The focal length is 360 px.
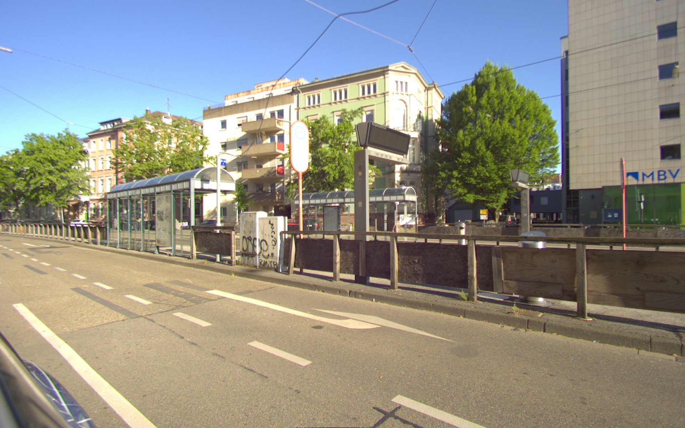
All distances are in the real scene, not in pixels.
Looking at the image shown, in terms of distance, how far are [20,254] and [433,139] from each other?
35440 millimetres

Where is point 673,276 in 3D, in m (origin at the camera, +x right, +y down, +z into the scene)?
(3.81, 0.70, 4.04)

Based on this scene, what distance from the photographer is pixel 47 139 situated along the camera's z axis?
5495 cm

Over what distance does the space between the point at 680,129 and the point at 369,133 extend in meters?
35.0

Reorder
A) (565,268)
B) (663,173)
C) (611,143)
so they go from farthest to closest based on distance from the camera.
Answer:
1. (611,143)
2. (663,173)
3. (565,268)

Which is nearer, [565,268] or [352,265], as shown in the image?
[565,268]

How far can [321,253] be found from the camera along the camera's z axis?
7.71 m

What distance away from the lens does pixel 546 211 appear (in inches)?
2520

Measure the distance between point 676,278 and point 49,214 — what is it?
8601cm

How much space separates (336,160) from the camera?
3037 centimetres

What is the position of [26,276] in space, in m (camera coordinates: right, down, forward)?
(-8.12, 1.63, 9.31)

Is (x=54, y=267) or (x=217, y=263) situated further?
(x=54, y=267)

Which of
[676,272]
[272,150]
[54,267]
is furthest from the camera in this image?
[272,150]

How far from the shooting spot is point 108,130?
59.0m

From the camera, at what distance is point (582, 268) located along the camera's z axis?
15.2 ft

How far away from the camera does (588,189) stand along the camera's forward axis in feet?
108

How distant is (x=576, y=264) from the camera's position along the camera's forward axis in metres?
4.69

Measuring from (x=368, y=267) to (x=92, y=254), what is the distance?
13681mm

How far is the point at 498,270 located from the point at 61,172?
66421mm

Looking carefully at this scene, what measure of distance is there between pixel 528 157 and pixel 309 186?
790 inches

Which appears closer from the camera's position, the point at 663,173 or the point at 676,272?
the point at 676,272

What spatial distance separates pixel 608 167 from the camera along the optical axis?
31.8 m

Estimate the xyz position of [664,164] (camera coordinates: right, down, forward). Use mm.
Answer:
(27058, -3852, 29380)
